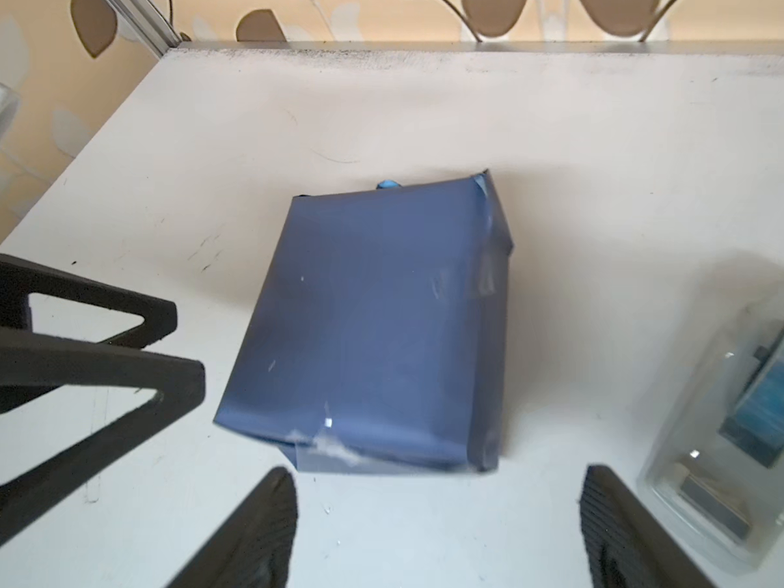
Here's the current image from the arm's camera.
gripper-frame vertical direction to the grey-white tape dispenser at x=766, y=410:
down
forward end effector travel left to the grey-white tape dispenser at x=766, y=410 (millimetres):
67
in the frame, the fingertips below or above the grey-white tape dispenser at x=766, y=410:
below
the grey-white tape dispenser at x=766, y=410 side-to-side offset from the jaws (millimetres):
right 136
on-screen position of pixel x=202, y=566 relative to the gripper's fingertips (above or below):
below
